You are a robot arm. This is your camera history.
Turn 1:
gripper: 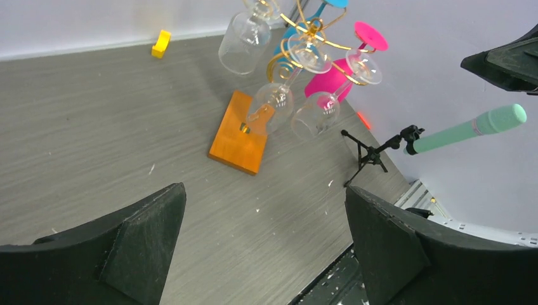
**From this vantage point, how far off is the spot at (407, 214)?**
Around 3.8 in.

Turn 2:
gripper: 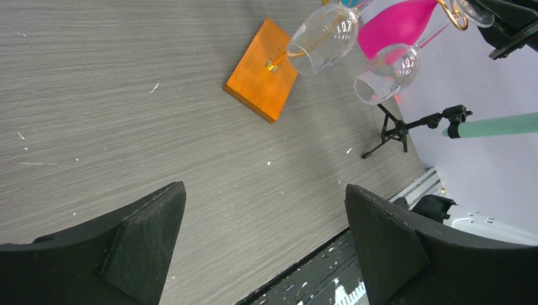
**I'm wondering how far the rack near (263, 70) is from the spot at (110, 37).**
Around 10.8 in.

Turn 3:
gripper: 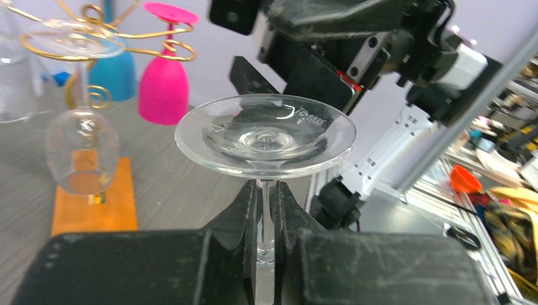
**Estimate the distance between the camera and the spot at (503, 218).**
Around 42.3 in.

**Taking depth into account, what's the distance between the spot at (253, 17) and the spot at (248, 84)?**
Around 2.8 in.

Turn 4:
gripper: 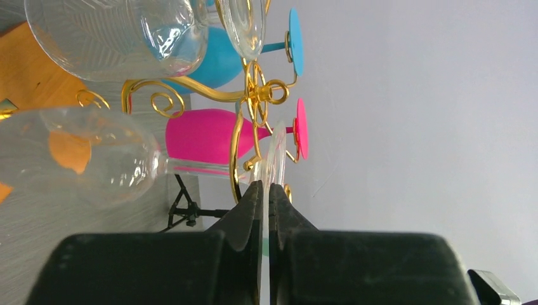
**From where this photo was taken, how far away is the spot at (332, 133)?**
Around 27.0 in.

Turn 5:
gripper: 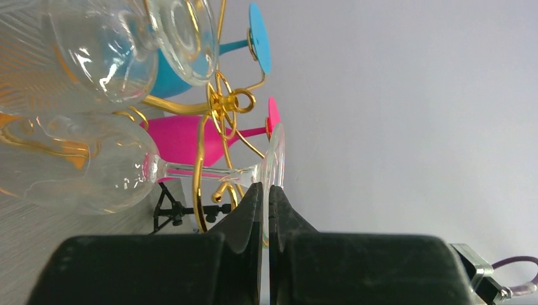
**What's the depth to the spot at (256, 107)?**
Around 27.5 in.

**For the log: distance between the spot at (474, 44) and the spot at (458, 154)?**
Around 9.5 in.

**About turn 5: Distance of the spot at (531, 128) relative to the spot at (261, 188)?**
Around 29.2 in.

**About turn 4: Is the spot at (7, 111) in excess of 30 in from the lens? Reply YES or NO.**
NO.

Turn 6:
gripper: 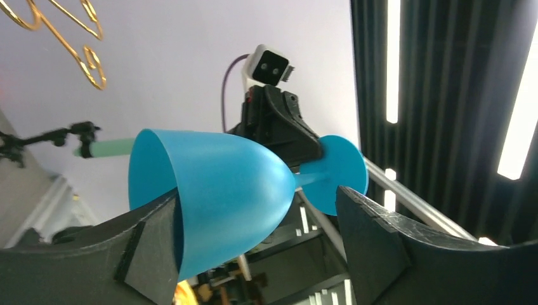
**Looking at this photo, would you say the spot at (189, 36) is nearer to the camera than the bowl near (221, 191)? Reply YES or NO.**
NO.

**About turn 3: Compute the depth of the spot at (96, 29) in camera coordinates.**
Around 10.4 in.

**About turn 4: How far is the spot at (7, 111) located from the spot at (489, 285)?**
Around 21.7 in.

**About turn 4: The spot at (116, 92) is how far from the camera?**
Around 19.1 in.

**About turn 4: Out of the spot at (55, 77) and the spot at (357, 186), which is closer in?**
The spot at (55, 77).

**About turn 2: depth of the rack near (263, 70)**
Around 22.0 in.

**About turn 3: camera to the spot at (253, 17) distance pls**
Around 9.0 in.

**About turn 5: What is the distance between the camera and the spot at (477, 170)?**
Around 25.1 in.

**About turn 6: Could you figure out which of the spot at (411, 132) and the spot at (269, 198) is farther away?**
The spot at (411, 132).

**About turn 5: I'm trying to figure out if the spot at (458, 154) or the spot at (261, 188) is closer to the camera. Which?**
The spot at (261, 188).

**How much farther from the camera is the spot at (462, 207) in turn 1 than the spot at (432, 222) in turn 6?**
4.9 in.

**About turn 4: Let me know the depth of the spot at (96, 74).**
Around 6.5 in.

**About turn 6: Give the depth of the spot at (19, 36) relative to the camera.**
Around 23.3 in.

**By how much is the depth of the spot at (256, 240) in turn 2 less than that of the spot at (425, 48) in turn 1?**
10.6 in.

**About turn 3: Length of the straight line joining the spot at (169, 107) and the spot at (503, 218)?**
Around 51.3 in.

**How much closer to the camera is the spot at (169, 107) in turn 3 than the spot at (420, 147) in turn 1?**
7.2 in.

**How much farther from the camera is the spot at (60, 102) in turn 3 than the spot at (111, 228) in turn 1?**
23.1 in.

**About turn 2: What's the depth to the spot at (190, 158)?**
Around 17.8 in.

